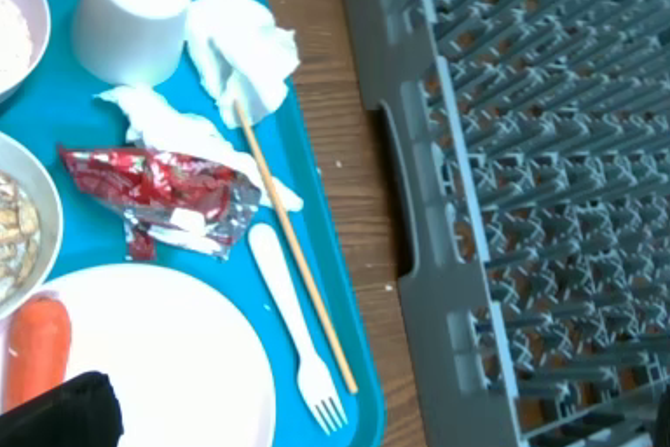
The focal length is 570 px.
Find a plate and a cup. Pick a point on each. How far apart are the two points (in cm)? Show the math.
Plate: pixel (164, 334), depth ≈ 37.4 cm
Cup: pixel (129, 18), depth ≈ 34.0 cm
Offset in the image plane ≈ 19.9 cm
Depth offset = 37.4 - 34.0 = 3.4 cm
Distance = sqrt(offset in the image plane^2 + depth offset^2) = sqrt(19.9^2 + 3.4^2) = 20.2 cm
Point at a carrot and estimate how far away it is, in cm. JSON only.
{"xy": [41, 332], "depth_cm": 31.2}
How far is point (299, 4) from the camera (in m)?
0.51
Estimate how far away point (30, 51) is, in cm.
35.4
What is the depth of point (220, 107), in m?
0.43
